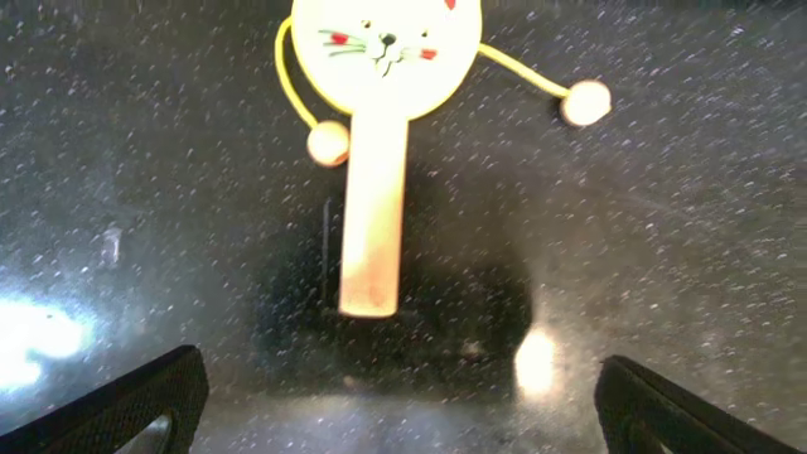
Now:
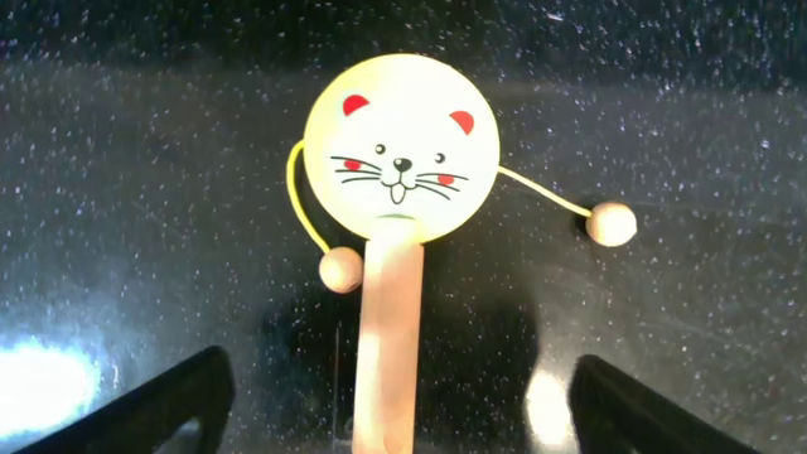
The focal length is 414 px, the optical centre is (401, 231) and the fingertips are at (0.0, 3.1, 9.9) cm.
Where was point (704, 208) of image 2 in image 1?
[676, 93]
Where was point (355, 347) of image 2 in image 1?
[343, 214]
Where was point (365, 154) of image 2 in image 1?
[351, 28]
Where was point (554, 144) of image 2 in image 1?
[535, 27]
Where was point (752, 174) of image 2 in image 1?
[723, 60]
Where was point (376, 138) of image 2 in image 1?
[362, 13]
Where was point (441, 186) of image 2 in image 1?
[425, 58]
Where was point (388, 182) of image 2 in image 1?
[374, 55]
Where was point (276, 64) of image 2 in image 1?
out of view
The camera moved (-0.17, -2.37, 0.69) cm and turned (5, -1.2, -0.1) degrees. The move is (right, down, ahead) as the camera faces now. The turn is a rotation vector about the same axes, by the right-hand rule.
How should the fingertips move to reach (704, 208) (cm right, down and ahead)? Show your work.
In image 1: (676, 93)
Lens distortion: small
Corrected for the turn = (676, 93) rotated by (-5, 1.2, 0.1) degrees = (682, 131)
Disparity in y = 131 - 208 = -77 px
Pixels from centre = 131 - 231 = -100 px
Depth = (focal length × move down - pixels from centre × move ahead) / disparity = (414 × (-2.37) - (-100) × 0.69) / (-77) = (-981.18 - (-69)) / (-77) = -912.18 / (-77) = 11.8 cm
Right of the camera = (x - centre x) × depth / focal length = (704 - 401) × 11.8 / 414 = 8.6 cm
Down from the camera = (y - centre y) × depth / focal length = (208 - 231) × 11.8 / 414 = -0.7 cm
Offset = (right, down, depth) - fingertips = (8.6, -0.7, 11.8) - (0.0, 3.1, 9.9) = (8.6, -3.8, 1.9) cm
Would the fingertips close on that exact spot? no
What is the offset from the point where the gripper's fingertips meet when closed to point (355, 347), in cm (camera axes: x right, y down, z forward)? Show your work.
In image 1: (343, 214)
Lens distortion: small
Corrected for the turn = (343, 214) rotated by (-5, 1.2, 0.1) degrees = (352, 250)
Disparity in y = 250 - 347 = -97 px
Pixels from centre = 250 - 231 = 19 px
Depth = (focal length × move down - pixels from centre × move ahead) / disparity = (414 × (-2.37) - 19 × 0.69) / (-97) = (-981.18 - 13.11) / (-97) = -994.29 / (-97) = 10.3 cm
Right of the camera = (x - centre x) × depth / focal length = (355 - 401) × 10.3 / 414 = -1.1 cm
Down from the camera = (y - centre y) × depth / focal length = (347 - 231) × 10.3 / 414 = 2.9 cm
Offset = (right, down, depth) - fingertips = (-1.1, 2.9, 10.3) - (0.0, 3.1, 9.9) = (-1.1, -0.2, 0.4) cm
Would the fingertips close on that exact spot? yes
